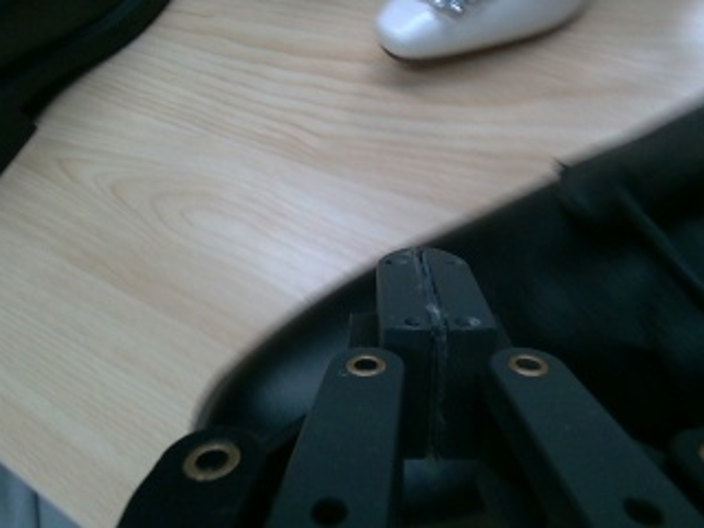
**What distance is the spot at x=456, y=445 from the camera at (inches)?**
Roughly 3.2in

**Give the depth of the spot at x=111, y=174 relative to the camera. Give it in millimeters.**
Roughly 263mm

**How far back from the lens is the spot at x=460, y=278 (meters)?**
Roughly 0.103m

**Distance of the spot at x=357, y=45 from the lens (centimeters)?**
Roughly 26.5cm

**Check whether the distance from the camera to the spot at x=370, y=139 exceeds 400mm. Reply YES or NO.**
NO

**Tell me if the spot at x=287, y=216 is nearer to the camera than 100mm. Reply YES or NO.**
NO

